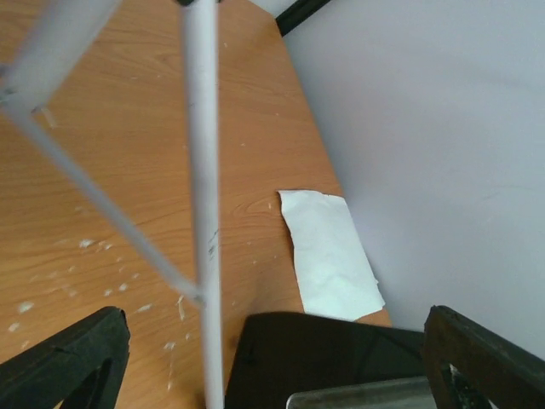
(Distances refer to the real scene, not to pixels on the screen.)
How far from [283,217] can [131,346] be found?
26.2 centimetres

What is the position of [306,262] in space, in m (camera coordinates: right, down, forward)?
(0.052, 0.079, 0.463)

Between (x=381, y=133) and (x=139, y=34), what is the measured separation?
0.455m

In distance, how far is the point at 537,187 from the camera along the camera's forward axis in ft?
1.698

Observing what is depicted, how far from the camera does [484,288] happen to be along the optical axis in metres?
0.570

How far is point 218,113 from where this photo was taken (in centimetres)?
43.1

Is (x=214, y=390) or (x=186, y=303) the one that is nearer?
(x=214, y=390)

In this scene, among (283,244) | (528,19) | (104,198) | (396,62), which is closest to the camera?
(104,198)

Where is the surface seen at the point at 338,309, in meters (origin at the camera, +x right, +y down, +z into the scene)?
(0.100, 0.151, 0.483)

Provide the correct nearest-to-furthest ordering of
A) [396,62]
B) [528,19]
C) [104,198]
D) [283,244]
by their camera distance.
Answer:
[104,198], [283,244], [528,19], [396,62]

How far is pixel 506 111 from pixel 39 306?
2.147ft

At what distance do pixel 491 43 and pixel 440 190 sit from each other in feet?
0.812

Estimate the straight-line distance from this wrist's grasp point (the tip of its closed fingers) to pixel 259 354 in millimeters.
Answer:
234

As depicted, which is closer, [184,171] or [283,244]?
[184,171]

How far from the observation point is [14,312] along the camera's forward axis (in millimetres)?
202

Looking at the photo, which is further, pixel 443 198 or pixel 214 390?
pixel 443 198

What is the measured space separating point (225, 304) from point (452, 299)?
1.530ft

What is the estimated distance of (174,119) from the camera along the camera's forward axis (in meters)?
0.363

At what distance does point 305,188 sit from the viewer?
1.770ft

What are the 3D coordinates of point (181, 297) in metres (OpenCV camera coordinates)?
(-0.078, 0.082, 0.297)

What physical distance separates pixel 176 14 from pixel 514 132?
0.538m

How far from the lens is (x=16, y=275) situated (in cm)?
20.9

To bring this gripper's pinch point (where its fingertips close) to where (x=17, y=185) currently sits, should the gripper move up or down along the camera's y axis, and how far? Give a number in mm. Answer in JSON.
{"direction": "up", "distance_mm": 49}

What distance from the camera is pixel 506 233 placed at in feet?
1.789

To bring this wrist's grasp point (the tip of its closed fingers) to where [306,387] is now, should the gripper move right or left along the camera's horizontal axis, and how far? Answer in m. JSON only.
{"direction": "right", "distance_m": 0.028}

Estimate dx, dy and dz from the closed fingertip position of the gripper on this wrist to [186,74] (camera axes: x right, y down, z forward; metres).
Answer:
(-0.033, -0.084, 0.030)

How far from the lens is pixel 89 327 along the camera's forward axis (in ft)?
0.253
